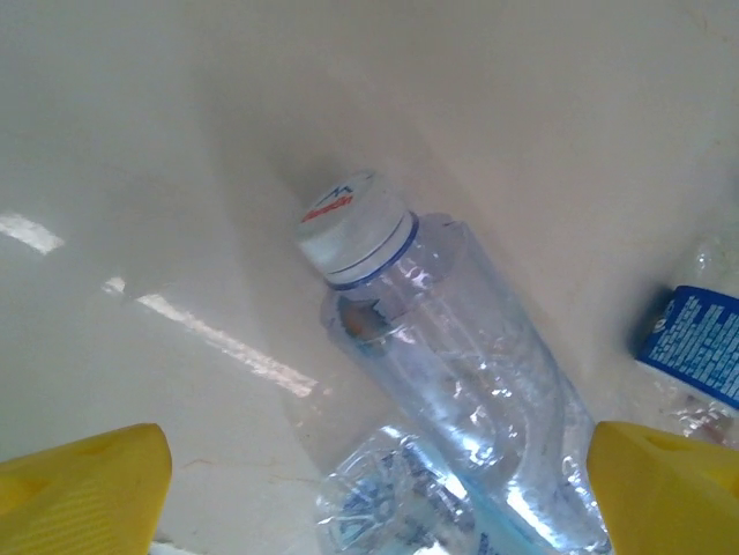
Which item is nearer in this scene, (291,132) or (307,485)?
(291,132)

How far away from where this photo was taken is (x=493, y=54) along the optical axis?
0.513 ft

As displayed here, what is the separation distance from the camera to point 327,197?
4.93 inches

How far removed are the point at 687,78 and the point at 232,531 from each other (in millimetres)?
266

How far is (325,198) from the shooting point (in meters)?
0.125

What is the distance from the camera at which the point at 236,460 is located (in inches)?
7.04

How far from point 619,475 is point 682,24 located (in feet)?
0.589

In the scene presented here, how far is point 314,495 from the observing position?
0.645 ft

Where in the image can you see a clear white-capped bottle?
(445, 348)

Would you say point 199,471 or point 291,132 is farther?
point 199,471

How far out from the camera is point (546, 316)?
0.204 meters

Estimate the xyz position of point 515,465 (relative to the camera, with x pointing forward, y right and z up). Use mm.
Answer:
(157, 51, -65)

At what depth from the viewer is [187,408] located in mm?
165

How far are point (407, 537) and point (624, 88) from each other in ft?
0.731

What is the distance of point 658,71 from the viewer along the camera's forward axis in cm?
17.9

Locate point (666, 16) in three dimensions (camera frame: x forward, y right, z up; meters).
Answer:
(0.172, 0.113, 0.099)

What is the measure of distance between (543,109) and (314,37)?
0.088 meters

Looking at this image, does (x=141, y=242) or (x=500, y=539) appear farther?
(x=500, y=539)
